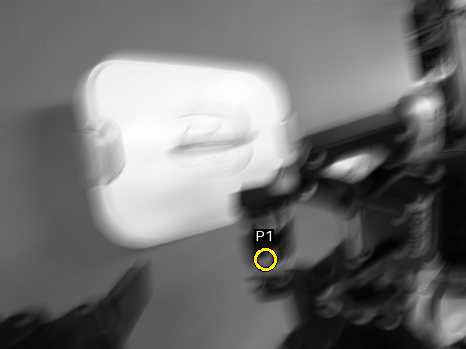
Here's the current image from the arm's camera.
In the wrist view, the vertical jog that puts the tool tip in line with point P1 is 0.6cm up.
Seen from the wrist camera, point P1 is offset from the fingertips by 3.0cm right.
